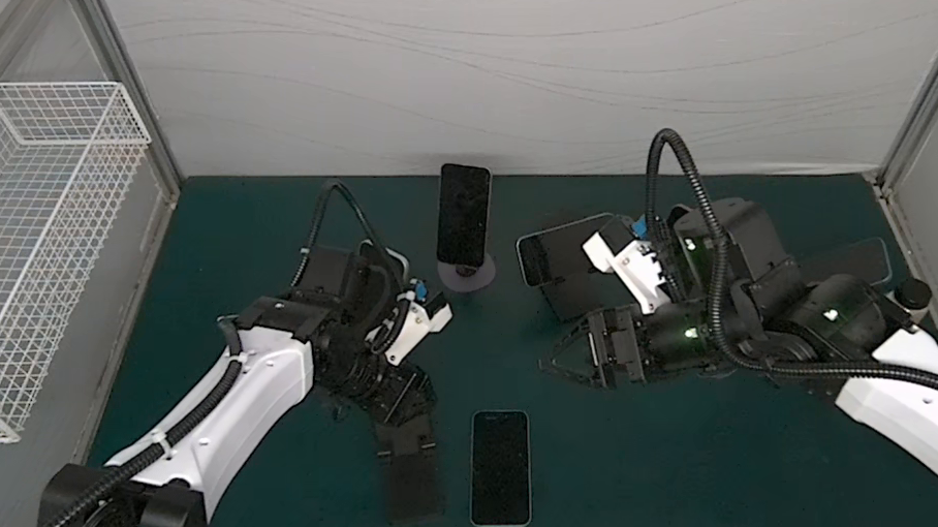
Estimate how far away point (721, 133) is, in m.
1.21
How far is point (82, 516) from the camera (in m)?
0.44
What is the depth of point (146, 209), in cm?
122.6
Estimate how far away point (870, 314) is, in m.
0.53
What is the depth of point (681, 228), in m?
0.59
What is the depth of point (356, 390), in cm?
74.9
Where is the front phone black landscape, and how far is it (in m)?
(502, 444), 0.937 m
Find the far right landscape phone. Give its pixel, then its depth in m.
(867, 262), 0.939 m
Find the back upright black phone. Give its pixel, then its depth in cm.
(462, 233), 106.7 cm
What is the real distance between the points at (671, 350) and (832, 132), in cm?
75.6
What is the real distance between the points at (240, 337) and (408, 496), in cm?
38.1
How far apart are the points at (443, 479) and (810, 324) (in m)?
0.55
